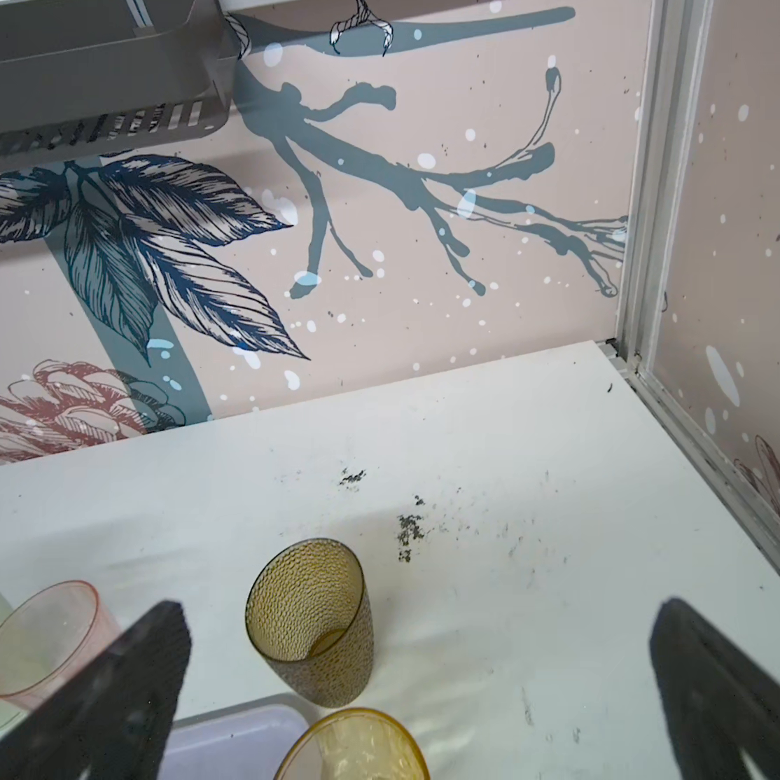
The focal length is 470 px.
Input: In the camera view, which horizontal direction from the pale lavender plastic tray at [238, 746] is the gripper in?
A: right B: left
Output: A
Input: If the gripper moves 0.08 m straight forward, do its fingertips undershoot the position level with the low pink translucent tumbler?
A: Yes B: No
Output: A
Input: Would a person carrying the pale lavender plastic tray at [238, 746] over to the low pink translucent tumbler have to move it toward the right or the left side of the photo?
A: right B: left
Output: B
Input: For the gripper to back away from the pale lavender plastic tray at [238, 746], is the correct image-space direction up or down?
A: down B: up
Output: B
